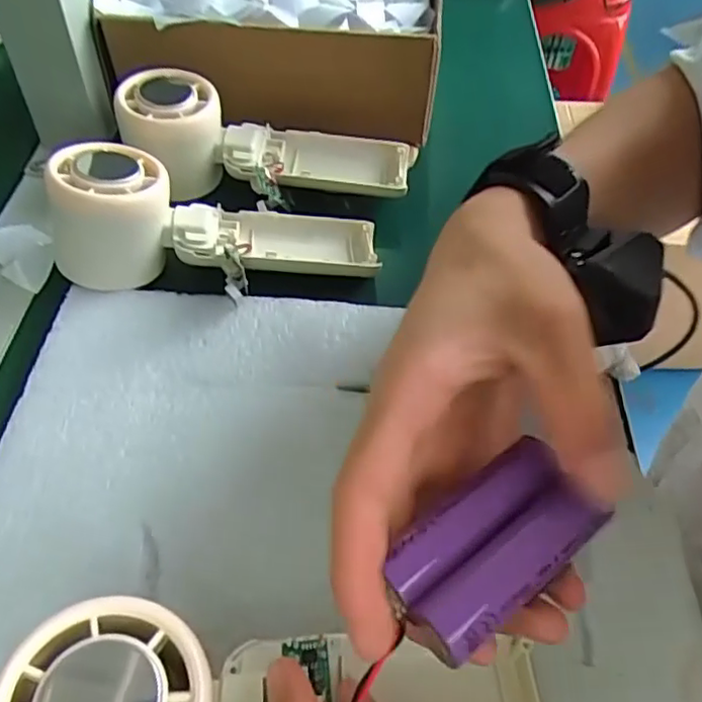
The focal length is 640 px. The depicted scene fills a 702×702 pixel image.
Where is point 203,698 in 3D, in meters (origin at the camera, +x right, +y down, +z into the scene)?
(-0.040, 0.094, 0.174)

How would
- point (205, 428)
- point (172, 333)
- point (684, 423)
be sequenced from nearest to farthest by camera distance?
point (205, 428) < point (172, 333) < point (684, 423)

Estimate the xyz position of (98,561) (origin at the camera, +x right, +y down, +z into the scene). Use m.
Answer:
(-0.095, 0.080, 0.243)

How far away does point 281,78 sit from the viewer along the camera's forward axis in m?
0.377

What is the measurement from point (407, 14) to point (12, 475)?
13.92 inches

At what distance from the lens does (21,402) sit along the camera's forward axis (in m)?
0.280

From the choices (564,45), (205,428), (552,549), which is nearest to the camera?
(552,549)

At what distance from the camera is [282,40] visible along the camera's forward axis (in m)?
0.370

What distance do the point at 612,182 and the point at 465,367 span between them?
0.157 meters

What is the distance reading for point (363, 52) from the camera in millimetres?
369

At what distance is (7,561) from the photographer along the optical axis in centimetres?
23.9

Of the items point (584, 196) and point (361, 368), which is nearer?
point (584, 196)

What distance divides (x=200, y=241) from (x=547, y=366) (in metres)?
0.197

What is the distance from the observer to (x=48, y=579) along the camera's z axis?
23.7 centimetres

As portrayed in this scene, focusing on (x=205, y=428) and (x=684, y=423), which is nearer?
(x=205, y=428)

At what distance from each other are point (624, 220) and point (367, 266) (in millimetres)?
126

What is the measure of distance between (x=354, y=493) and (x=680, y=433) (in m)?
0.269

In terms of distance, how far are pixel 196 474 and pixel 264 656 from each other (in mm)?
85

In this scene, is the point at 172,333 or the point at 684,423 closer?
the point at 172,333

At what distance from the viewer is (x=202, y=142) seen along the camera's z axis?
361 millimetres

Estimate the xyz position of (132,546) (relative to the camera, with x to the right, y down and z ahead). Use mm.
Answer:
(-84, 75, 247)

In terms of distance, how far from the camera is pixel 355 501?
0.559 feet

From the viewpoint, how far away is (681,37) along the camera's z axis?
2.368 metres
